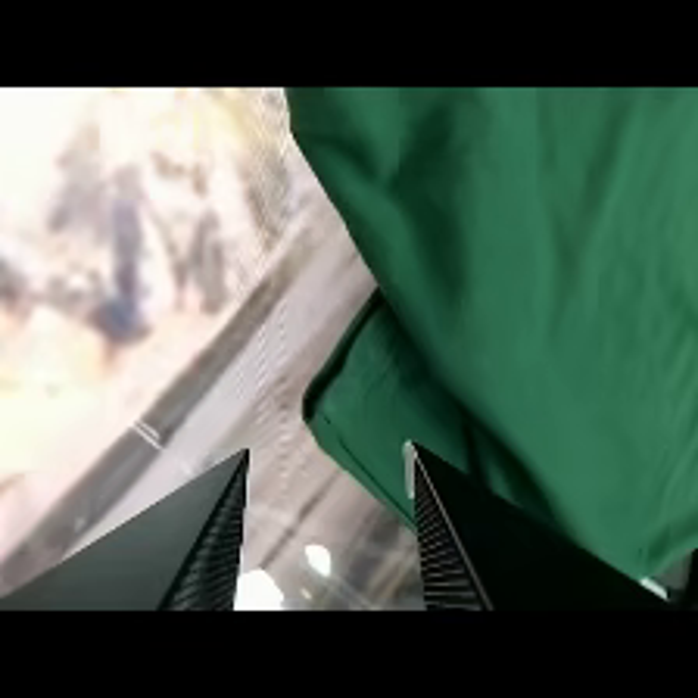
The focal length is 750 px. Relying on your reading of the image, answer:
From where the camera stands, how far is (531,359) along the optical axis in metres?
0.312

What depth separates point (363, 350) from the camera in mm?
264

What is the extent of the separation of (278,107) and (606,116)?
0.152 metres

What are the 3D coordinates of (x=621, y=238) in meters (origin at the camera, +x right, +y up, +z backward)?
(0.129, 0.053, -0.326)

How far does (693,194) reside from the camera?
0.347 metres

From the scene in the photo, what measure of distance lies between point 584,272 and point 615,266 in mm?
22

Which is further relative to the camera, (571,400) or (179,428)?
(571,400)

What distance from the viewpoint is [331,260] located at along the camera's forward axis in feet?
0.809

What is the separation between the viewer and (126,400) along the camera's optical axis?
21.5 cm

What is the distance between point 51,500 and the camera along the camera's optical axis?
210 mm

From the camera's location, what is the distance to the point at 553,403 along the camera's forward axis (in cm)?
32.9

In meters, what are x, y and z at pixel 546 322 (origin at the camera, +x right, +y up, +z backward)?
(0.093, 0.016, -0.313)

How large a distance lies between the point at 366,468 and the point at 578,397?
11.8 centimetres

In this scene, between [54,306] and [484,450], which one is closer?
[54,306]

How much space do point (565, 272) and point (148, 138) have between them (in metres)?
0.186

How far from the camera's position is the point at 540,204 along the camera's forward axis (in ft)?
0.954

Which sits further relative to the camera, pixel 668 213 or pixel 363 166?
pixel 668 213

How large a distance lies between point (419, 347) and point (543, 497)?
11.1 centimetres

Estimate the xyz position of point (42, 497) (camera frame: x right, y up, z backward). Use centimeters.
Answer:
(-7.9, -3.8, -20.9)

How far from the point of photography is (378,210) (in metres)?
0.248
